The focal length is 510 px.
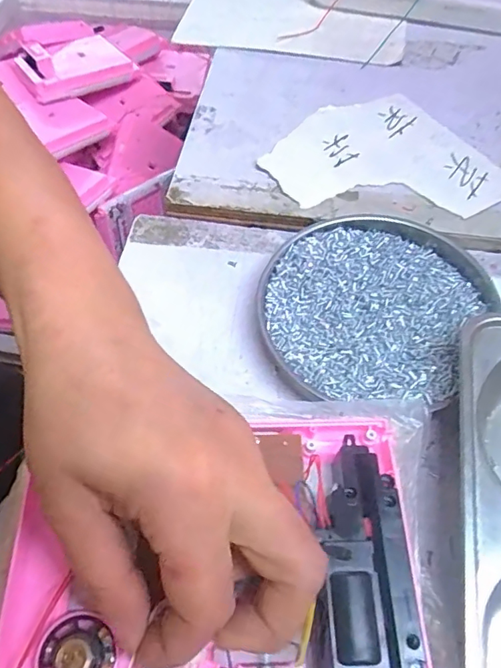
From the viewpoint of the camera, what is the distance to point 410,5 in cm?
46.9

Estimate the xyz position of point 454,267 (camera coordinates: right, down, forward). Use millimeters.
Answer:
(126, -41, 315)

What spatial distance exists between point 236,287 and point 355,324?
0.085m

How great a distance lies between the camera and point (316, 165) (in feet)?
1.227

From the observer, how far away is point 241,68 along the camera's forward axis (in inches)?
17.48

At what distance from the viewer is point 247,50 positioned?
0.452m

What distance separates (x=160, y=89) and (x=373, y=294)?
667 millimetres

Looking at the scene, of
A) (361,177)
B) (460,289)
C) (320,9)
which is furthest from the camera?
(320,9)

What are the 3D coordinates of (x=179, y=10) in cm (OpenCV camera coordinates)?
(-13.7, -62.2, 98.5)

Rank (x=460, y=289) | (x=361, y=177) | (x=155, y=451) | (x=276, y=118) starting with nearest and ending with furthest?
(x=155, y=451), (x=460, y=289), (x=361, y=177), (x=276, y=118)

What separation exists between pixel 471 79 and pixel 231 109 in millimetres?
209

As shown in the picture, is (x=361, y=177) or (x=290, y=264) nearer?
(x=290, y=264)

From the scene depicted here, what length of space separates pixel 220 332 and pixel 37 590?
0.170m

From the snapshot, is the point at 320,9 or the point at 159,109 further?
the point at 159,109

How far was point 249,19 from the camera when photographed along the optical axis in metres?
0.477

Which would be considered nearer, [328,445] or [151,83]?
[328,445]

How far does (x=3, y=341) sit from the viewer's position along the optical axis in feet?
1.986

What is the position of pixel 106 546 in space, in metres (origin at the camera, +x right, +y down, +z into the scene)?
(-0.049, 0.072, 0.171)

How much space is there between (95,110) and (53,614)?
28.33 inches

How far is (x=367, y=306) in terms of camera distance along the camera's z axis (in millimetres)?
304

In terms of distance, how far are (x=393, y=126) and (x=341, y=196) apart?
9.2cm

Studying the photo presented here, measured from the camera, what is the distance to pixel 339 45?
0.461 m

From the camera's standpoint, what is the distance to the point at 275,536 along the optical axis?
17.0 centimetres
